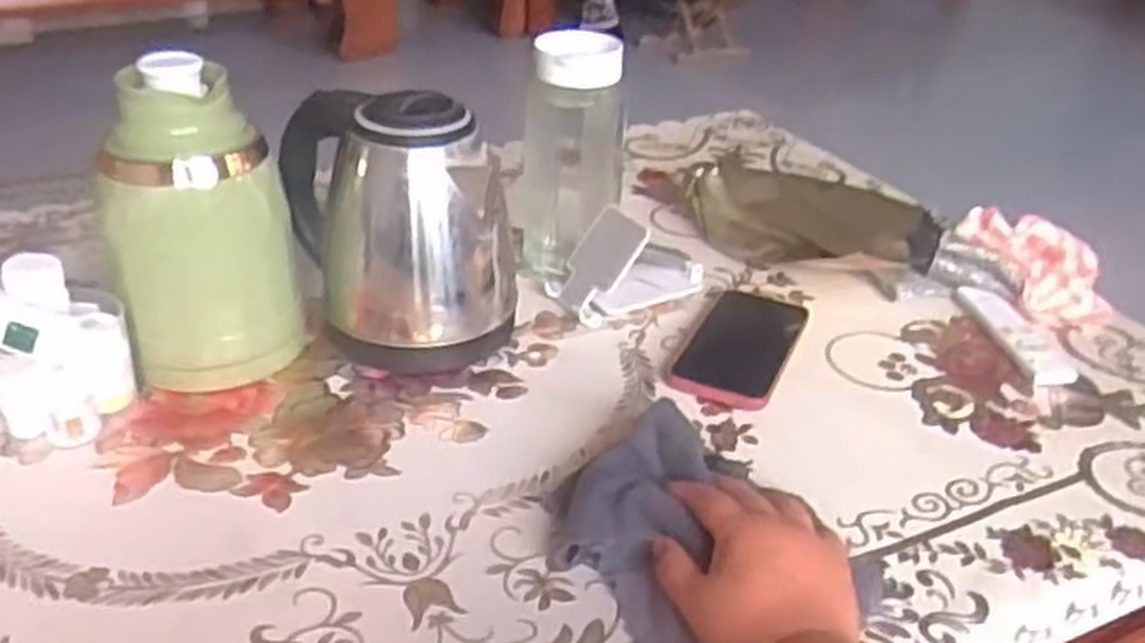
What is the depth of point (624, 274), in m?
0.833
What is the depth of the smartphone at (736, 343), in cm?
81.7
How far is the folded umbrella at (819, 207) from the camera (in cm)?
93.2
